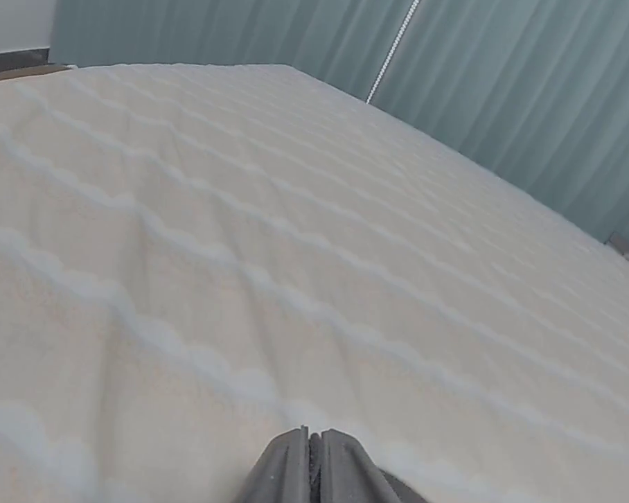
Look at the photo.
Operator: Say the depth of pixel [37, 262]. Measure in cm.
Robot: About 16.8 cm.
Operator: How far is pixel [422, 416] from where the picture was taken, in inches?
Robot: About 7.7 in.
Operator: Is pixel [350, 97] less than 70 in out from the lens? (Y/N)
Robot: Y.
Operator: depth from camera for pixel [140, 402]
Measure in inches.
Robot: About 5.4 in.
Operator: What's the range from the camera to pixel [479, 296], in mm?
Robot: About 342 mm.
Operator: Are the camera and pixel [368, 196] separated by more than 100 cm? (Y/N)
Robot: N.
